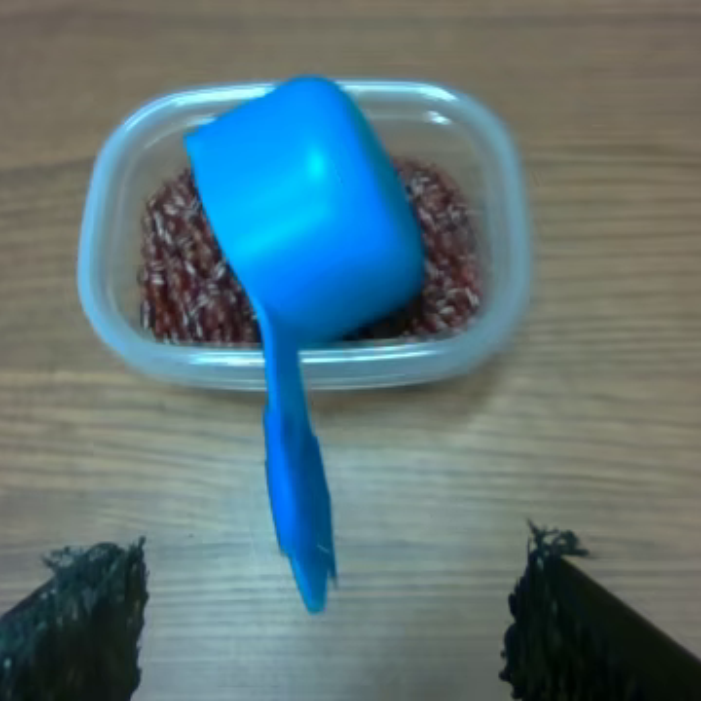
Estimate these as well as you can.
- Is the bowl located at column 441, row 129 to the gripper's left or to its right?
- Compared with the jaws, the bowl located at column 441, row 129 is off to the right.
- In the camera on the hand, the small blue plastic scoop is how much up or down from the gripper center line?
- To bring the jaws onto the small blue plastic scoop vertically in the wrist view, the gripper should travel 3.9cm up.
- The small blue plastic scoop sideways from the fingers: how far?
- Relative to the jaws, the side-to-side position of the small blue plastic scoop is 1.2cm left.
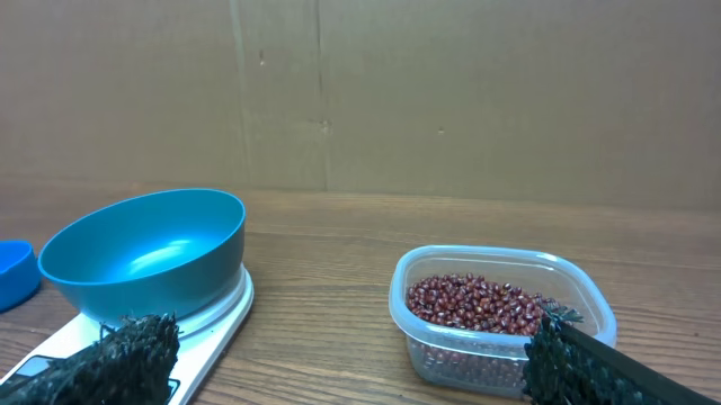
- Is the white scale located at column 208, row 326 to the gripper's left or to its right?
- Compared with the jaws, the white scale is off to the left.
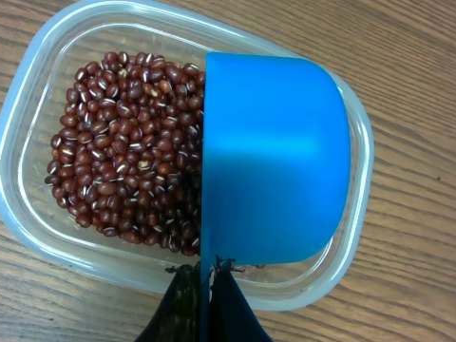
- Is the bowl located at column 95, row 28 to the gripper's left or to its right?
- Compared with the jaws, the bowl is off to the left.
